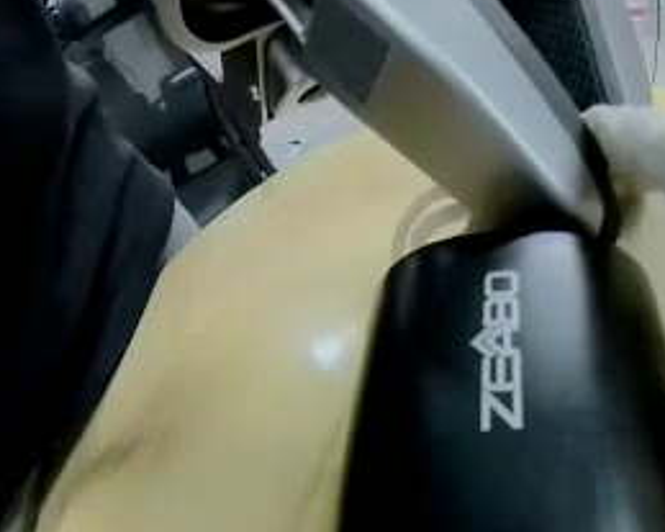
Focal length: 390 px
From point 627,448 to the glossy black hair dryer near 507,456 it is 0.030 m.
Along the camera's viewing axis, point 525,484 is 0.070 m out.
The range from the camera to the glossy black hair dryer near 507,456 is 0.076 m.
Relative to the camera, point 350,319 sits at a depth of 0.190 m.
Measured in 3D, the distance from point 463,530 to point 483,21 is 0.113 m.
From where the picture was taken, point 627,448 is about 0.064 m away.
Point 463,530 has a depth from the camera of 0.072 m.
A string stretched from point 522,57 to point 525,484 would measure 0.097 m.
